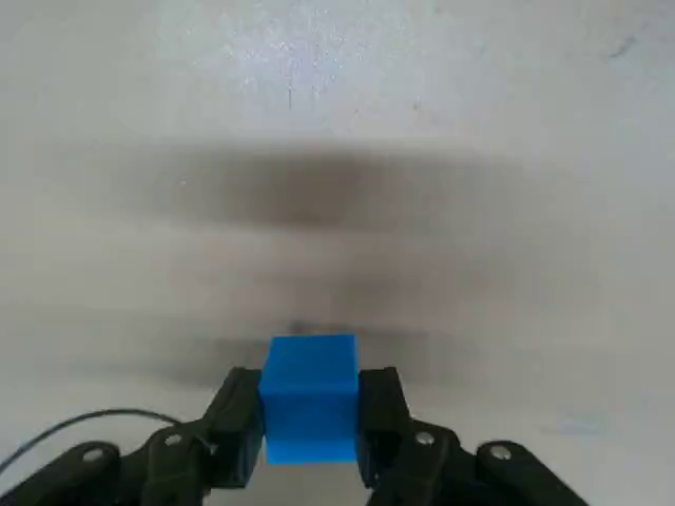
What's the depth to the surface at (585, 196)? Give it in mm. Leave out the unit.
172

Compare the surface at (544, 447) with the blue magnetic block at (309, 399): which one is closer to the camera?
blue magnetic block at (309, 399)

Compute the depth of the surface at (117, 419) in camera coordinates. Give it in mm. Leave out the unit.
204

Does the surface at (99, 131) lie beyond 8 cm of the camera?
Yes

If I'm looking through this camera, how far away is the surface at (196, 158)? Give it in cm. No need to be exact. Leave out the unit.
17

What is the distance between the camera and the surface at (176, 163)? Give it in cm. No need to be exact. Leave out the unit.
17

